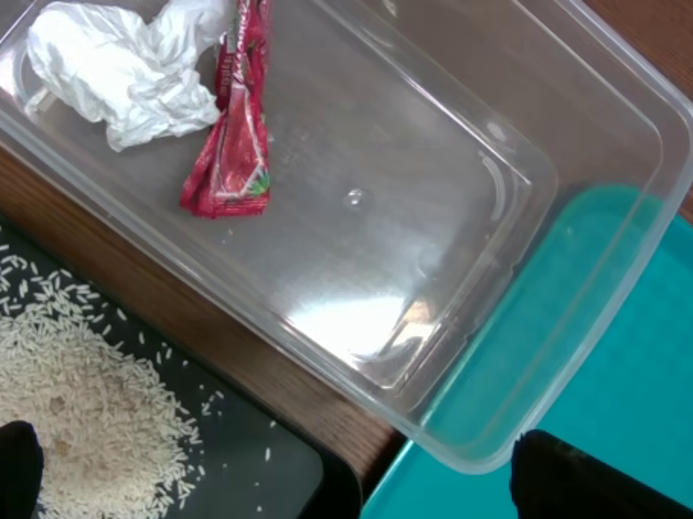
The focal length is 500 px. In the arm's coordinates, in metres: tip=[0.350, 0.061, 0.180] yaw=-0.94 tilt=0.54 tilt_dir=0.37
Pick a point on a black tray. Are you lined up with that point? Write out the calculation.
Black tray: pixel (302, 486)
Where the gripper would land: (226, 357)
Error right in the image ≈ 0.044 m
Error up in the image ≈ -0.073 m
Image right, in the arm's axes = (cos(yaw), sin(yaw)) = (cos(-0.94), sin(-0.94)) = (0.590, -0.808)
Image up, in the arm's axes = (-sin(yaw), cos(yaw)) = (0.808, 0.590)
Move = error right × image right + error up × image up = 0.044 × (0.590, -0.808) + (-0.073) × (0.808, 0.590) = (-0.033, -0.079) m
Goal = tip + move = (0.350, 0.061) + (-0.033, -0.079) = (0.317, -0.018) m
Length of the move = √((-0.033)² + (-0.079)²) = 0.086 m
Lined up (within 0.02 m)? 0.086 ≥ 0.02, so no
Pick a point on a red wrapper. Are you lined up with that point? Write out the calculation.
Red wrapper: pixel (227, 183)
Where the gripper would land: (226, 357)
Error right in the image ≈ -0.003 m
Error up in the image ≈ 0.093 m
Image right, in the arm's axes = (cos(yaw), sin(yaw)) = (cos(-0.94), sin(-0.94)) = (0.590, -0.808)
Image up, in the arm's axes = (-sin(yaw), cos(yaw)) = (0.808, 0.590)
Move = error right × image right + error up × image up = -0.003 × (0.590, -0.808) + 0.093 × (0.808, 0.590) = (0.073, 0.057) m
Goal = tip + move = (0.350, 0.061) + (0.073, 0.057) = (0.423, 0.118) m
Length of the move = √(0.073² + 0.057²) = 0.093 m
Lined up (within 0.02 m)? 0.093 ≥ 0.02, so no
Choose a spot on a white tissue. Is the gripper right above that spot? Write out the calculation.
White tissue: pixel (113, 63)
Where the gripper would land: (226, 357)
Error right in the image ≈ -0.057 m
Error up in the image ≈ 0.137 m
Image right, in the arm's axes = (cos(yaw), sin(yaw)) = (cos(-0.94), sin(-0.94)) = (0.590, -0.808)
Image up, in the arm's axes = (-sin(yaw), cos(yaw)) = (0.808, 0.590)
Move = error right × image right + error up × image up = -0.057 × (0.590, -0.808) + 0.137 × (0.808, 0.590) = (0.077, 0.127) m
Goal = tip + move = (0.350, 0.061) + (0.077, 0.127) = (0.427, 0.188) m
Length of the move = √(0.077² + 0.127²) = 0.149 m
Lined up (within 0.02 m)? 0.149 ≥ 0.02, so no
